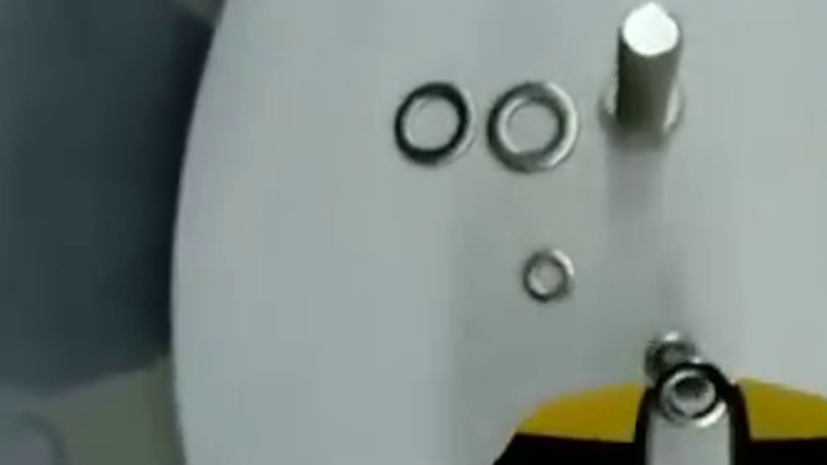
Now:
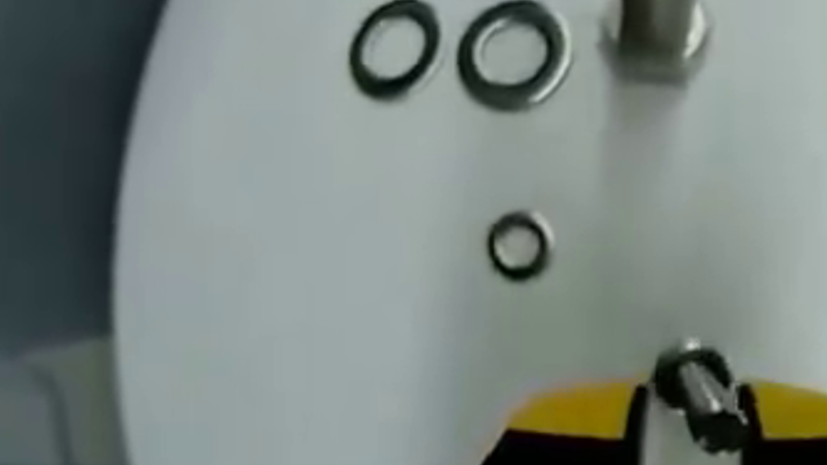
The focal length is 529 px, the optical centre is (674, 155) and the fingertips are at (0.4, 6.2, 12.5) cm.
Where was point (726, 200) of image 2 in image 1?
[704, 235]
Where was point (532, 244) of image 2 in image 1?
[556, 275]
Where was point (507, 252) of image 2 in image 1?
[539, 281]
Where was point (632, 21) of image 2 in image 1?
[625, 106]
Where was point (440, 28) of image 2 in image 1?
[469, 107]
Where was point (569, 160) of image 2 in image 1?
[581, 210]
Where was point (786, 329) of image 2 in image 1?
[762, 335]
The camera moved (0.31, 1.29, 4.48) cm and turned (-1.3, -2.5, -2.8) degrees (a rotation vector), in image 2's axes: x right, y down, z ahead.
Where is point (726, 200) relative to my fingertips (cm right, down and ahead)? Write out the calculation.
Same point in image 1: (704, 235)
Lens distortion: small
With the camera's turn undone = (704, 235) rotated by (1.3, 2.5, 2.8) degrees = (723, 225)
Shift in y = 225 - 200 = 25 px
Pixels from centre = 225 - 155 = 70 px
Depth = (focal length · move down - pixels from centre · move ahead) / shift = (529 · 1.29 - 70 · 4.48) / 25 = (682.41 - 313.6) / 25 = 368.81 / 25 = 14.8 cm
Right of the camera = (x - centre x) · depth / focal length = (726 - 674) · 14.8 / 529 = 1.5 cm
Down from the camera = (y - centre y) · depth / focal length = (200 - 155) · 14.8 / 529 = 1.3 cm
Offset = (right, down, depth) - fingertips = (1.5, 1.3, 14.8) - (0.4, 6.2, 12.5) = (1.1, -4.9, 2.3) cm
Would the fingertips close on that exact spot? no
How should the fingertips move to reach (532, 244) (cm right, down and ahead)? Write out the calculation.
Same point in image 1: (556, 275)
Lens distortion: small
With the camera's turn undone = (556, 275) rotated by (1.3, 2.5, 2.8) degrees = (575, 256)
Shift in x = 575 - 532 = 43 px
Pixels from centre = 575 - 674 = -99 px
Depth = (focal length · move right - pixels from centre · move ahead) / shift = (529 · 0.31 - (-99) · 4.48) / 43 = (163.99 - (-443.52)) / 43 = 607.51 / 43 = 14.1 cm
Right of the camera ≈ -3.9 cm
Down from the camera ≈ 2.5 cm
Offset = (right, down, depth) - fingertips = (-3.9, 2.5, 14.1) - (0.4, 6.2, 12.5) = (-4.3, -3.7, 1.6) cm
Would the fingertips close on that exact spot? no
